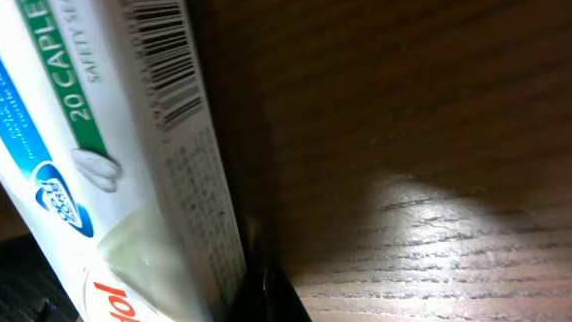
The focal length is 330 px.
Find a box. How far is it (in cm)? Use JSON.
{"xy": [73, 84], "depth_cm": 5.2}
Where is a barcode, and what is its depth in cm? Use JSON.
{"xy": [162, 30], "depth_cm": 5.6}
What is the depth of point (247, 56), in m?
0.07
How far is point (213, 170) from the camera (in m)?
0.07
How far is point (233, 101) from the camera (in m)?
0.07
